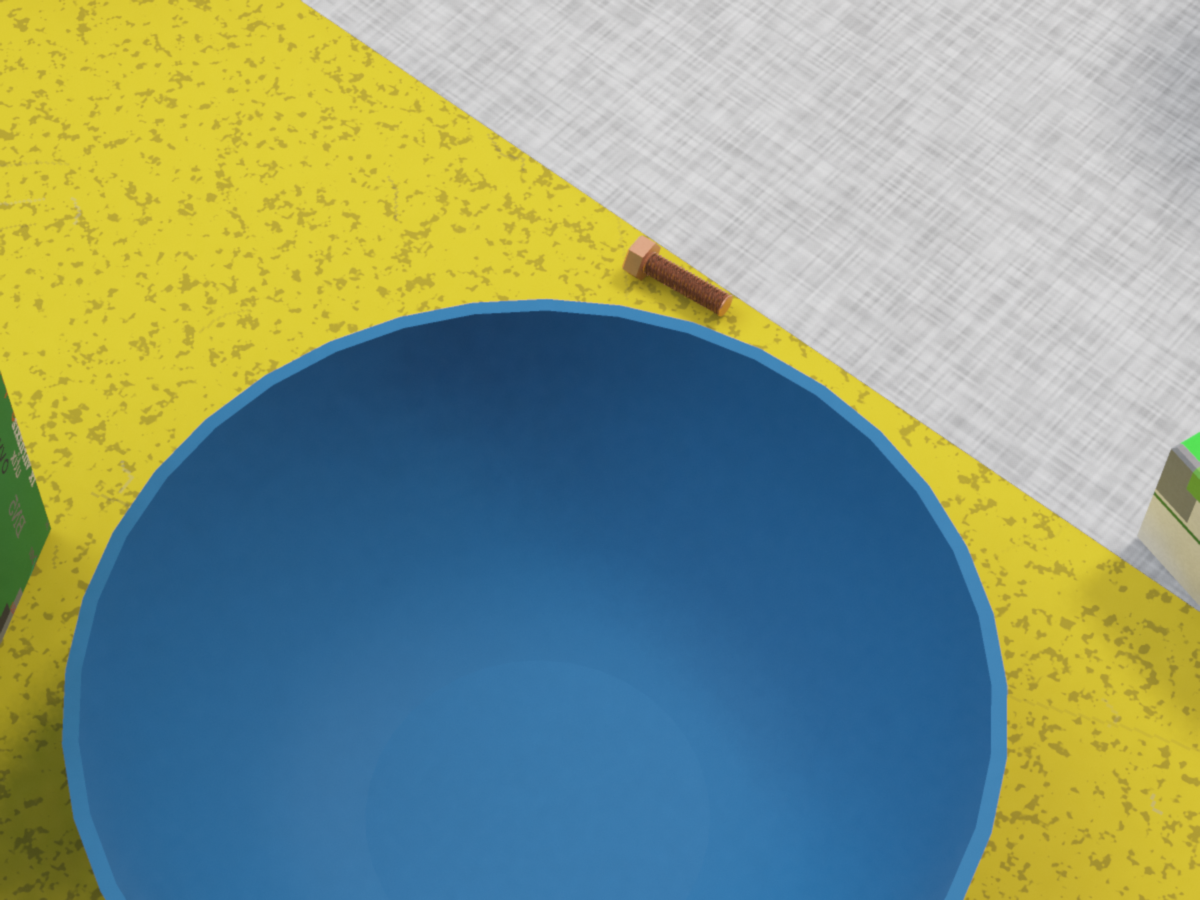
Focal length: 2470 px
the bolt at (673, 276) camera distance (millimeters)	589
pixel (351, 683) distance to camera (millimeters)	527
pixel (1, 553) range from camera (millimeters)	526
